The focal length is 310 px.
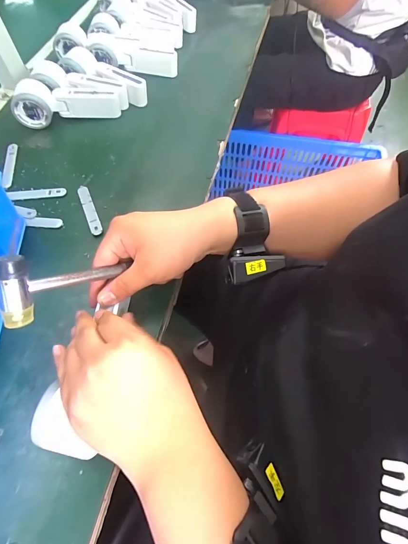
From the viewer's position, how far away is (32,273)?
387 mm

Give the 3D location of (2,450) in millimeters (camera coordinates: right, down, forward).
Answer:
(-193, 171, 294)

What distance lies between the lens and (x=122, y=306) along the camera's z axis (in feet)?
1.095

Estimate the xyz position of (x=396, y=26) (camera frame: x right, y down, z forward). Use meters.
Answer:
(0.485, -0.621, 0.771)

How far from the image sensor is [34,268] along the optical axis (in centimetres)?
39.1

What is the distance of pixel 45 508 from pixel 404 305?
337mm

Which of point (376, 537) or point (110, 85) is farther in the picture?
point (110, 85)

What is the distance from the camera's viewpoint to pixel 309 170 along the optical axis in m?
1.106

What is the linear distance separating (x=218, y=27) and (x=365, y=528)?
864 mm

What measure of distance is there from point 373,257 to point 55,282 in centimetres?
28.1

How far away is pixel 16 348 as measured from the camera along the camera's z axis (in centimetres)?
33.6

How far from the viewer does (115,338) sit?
23.2 cm

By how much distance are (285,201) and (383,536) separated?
10.69 inches

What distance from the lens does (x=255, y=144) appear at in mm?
1023

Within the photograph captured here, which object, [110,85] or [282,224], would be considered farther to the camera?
[110,85]

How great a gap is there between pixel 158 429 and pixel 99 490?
12.4 cm

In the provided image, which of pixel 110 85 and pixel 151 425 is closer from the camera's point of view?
pixel 151 425

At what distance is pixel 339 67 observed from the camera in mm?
839

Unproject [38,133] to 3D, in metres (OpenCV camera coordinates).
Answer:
(-0.277, -0.232, 0.500)

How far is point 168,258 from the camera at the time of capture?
0.295 metres

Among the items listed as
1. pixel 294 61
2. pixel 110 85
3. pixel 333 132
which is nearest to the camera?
pixel 110 85

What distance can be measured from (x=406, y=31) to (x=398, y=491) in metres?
1.032

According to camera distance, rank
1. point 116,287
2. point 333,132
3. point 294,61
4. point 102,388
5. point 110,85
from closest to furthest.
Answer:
point 102,388
point 116,287
point 110,85
point 294,61
point 333,132
